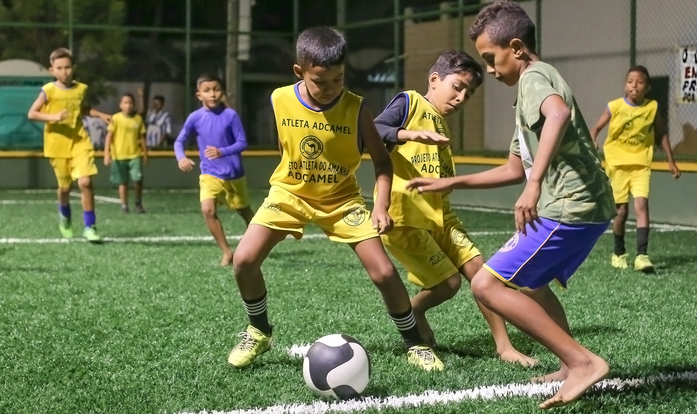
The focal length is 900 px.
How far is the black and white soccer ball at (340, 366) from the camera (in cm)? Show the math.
Endpoints: (302, 366), (370, 366)
Physical size: about 28.2 cm
Size in pixels = 370 - 302 = 68 px
Distance from the camera = focal length * physical size / size in pixels = 900 * 28.2 / 68 = 373.2 cm
